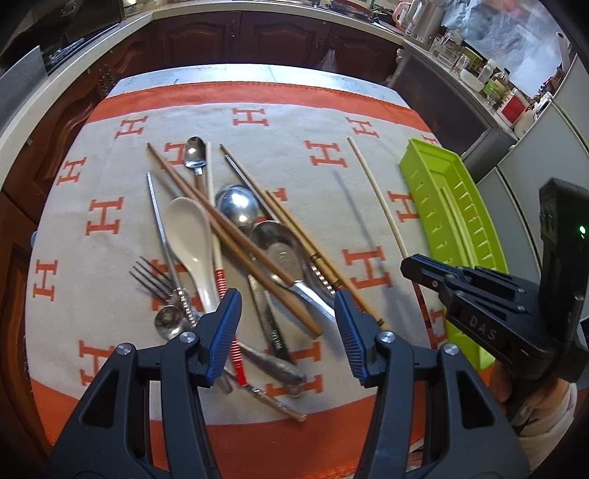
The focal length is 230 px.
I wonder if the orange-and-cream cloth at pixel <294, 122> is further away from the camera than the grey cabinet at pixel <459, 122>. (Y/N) N
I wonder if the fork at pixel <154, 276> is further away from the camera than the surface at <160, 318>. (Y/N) Y
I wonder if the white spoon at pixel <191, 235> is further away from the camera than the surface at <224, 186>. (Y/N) N
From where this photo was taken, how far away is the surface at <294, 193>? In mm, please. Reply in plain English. In this image, the depth of the surface at <294, 193> is roughly 228 millimeters.
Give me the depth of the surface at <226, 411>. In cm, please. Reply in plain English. The estimated depth of the surface at <226, 411> from the camera is 12.6 centimeters.
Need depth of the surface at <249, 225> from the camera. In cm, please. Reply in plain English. From where the picture was taken, the surface at <249, 225> is about 19.0 centimeters away.
